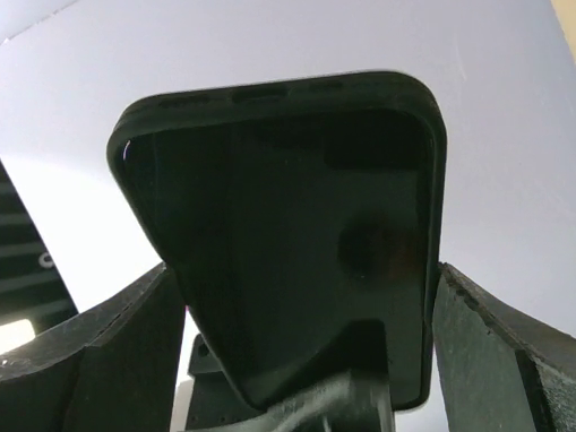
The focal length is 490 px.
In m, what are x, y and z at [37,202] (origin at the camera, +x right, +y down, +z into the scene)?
(-0.436, -0.023, 0.881)

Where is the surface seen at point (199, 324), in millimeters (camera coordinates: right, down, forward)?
(-26, 32, 148)

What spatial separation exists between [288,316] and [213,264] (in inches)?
1.11

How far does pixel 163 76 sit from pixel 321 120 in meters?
0.76

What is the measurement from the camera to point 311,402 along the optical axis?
169 mm

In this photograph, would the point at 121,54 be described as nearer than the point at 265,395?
No

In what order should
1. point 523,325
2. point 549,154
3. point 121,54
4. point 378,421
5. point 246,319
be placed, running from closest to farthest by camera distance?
point 523,325 < point 246,319 < point 378,421 < point 549,154 < point 121,54

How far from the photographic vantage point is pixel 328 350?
0.15 metres

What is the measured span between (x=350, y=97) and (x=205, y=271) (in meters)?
0.06

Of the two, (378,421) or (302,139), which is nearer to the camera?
(302,139)

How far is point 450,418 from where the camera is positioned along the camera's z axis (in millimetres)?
125

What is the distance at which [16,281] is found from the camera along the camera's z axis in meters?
2.28

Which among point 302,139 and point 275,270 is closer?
point 302,139

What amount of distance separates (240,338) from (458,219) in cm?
60.2

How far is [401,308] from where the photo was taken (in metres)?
0.14

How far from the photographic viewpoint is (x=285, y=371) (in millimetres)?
162

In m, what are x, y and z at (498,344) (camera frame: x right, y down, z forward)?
(0.039, 0.024, 0.090)

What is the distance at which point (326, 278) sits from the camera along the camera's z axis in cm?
13.0

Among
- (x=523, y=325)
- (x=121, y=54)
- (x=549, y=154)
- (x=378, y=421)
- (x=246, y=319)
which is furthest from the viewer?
(x=121, y=54)

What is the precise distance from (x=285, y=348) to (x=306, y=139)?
0.251ft

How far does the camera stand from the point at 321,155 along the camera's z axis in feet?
0.34

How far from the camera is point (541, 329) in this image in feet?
0.30

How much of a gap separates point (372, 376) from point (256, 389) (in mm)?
44
